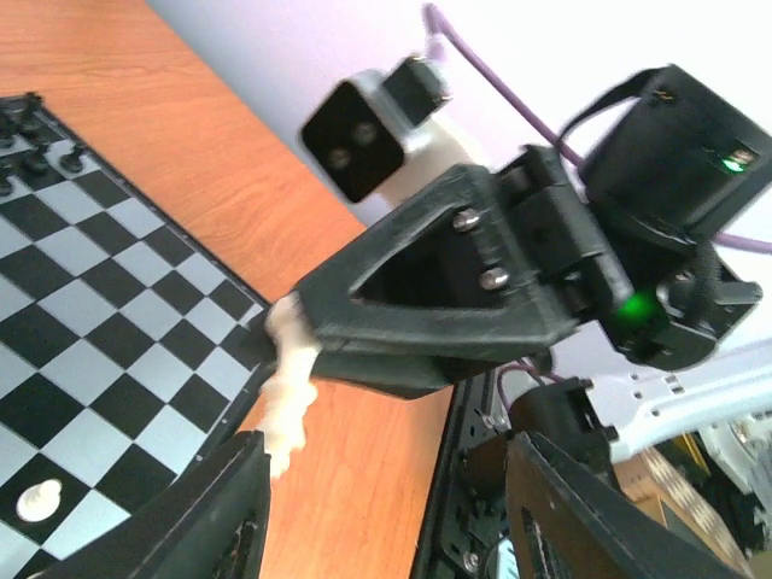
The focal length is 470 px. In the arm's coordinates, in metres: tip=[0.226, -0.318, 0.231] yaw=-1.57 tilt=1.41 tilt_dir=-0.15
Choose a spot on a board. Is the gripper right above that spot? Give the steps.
Board: at (129, 362)
Going straight down, the gripper lands: below the picture
Offset right in the picture ≈ -0.035 m
Offset up in the picture ≈ 0.148 m
Picture right, in the arm's axes = (cos(yaw), sin(yaw)) = (cos(-1.57), sin(-1.57)) = (0.001, -1.000)
Picture up, in the arm's axes = (-sin(yaw), cos(yaw)) = (1.000, 0.001)
Move = offset right × picture right + offset up × picture up = -0.035 × (0.001, -1.000) + 0.148 × (1.000, 0.001) = (0.148, 0.035) m
Goal = tip + move = (0.226, -0.318) + (0.148, 0.035) = (0.374, -0.283) m
Distance to move = √(0.148² + 0.035²) = 0.152 m
Lined up (within 0.02 m)? 0.152 ≥ 0.02, so no
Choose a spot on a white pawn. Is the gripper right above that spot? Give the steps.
White pawn: at (39, 501)
Going straight down, the gripper lands: below the picture
Offset right in the picture ≈ -0.038 m
Offset up in the picture ≈ 0.057 m
Picture right, in the arm's axes = (cos(yaw), sin(yaw)) = (cos(-1.57), sin(-1.57)) = (0.001, -1.000)
Picture up, in the arm's axes = (-sin(yaw), cos(yaw)) = (1.000, 0.001)
Move = offset right × picture right + offset up × picture up = -0.038 × (0.001, -1.000) + 0.057 × (1.000, 0.001) = (0.057, 0.038) m
Goal = tip + move = (0.226, -0.318) + (0.057, 0.038) = (0.283, -0.280) m
Distance to move = √(0.057² + 0.038²) = 0.069 m
Lined up (within 0.02 m)? 0.069 ≥ 0.02, so no
